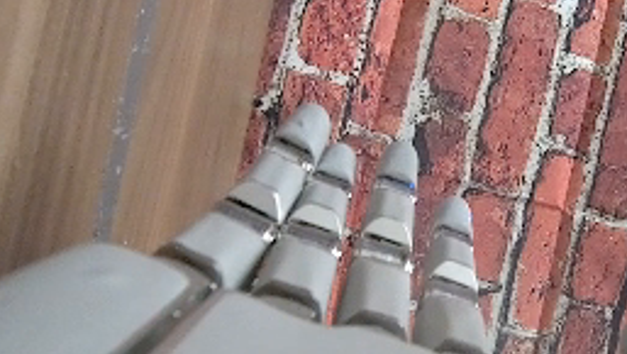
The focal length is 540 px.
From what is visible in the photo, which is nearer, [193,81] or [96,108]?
[96,108]

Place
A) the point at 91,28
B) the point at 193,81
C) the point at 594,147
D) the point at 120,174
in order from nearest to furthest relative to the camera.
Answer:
the point at 91,28, the point at 120,174, the point at 193,81, the point at 594,147

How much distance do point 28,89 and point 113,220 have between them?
0.095m

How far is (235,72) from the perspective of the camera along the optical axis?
455mm

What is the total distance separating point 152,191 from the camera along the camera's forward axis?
1.079 ft

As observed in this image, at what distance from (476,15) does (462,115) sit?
3.83 inches

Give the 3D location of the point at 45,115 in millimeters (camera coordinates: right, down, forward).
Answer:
(-88, -19, 217)

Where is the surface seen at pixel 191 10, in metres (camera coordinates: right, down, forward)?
(-0.063, -0.085, 0.334)

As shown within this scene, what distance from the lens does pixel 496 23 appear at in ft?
1.800

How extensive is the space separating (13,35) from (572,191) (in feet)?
1.681

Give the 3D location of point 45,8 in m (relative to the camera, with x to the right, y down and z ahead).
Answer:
(-0.083, -0.050, 0.205)

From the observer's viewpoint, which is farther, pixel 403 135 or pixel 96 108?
pixel 403 135

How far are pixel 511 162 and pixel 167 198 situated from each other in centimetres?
35.5

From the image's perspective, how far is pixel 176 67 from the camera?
33.0 centimetres

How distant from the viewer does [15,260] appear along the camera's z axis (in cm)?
21.6

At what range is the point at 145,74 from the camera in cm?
29.0

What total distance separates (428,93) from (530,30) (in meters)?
0.129

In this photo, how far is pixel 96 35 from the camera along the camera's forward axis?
0.785ft

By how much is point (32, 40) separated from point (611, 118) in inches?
20.84

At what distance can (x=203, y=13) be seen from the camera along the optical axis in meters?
0.354

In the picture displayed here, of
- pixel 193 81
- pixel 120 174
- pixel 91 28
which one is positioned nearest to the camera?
pixel 91 28

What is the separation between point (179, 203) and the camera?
1.252 feet
